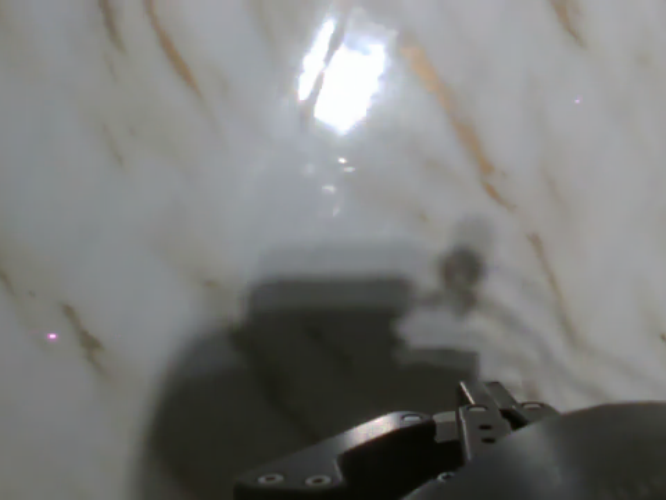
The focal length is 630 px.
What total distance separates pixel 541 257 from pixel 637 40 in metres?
0.151

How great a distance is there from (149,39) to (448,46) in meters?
0.182

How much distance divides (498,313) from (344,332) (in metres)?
0.103

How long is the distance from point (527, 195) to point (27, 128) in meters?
0.311

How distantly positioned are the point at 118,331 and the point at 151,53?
171mm

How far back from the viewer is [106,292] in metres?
0.401

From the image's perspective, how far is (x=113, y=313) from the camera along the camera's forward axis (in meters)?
0.402

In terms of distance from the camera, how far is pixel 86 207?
395 millimetres

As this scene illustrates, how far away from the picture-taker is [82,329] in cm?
40.3

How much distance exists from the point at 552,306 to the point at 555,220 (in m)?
0.057

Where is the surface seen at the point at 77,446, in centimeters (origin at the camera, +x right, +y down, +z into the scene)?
(-16.1, 12.4, 41.0)

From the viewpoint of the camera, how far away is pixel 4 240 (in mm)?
397

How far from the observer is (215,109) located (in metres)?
0.391

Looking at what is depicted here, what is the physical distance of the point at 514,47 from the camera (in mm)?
392

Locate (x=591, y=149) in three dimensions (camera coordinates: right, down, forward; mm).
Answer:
(168, -66, 400)

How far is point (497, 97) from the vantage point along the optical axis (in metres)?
0.395

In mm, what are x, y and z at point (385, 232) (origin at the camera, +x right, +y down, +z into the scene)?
(33, -11, 402)

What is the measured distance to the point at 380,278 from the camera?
40.4 centimetres
